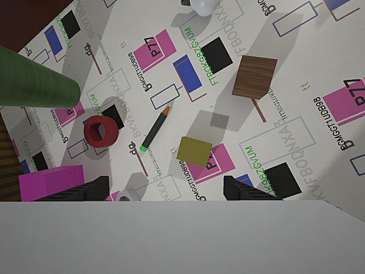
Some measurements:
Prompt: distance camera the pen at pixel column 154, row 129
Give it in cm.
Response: 22.0

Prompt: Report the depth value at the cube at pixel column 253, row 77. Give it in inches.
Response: 6.3

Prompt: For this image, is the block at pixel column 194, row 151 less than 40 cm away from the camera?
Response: Yes.

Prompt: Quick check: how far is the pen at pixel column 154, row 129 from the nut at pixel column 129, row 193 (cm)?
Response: 10.7

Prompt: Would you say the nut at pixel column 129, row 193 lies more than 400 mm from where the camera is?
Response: No.

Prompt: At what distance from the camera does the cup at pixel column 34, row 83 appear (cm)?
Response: 19.1

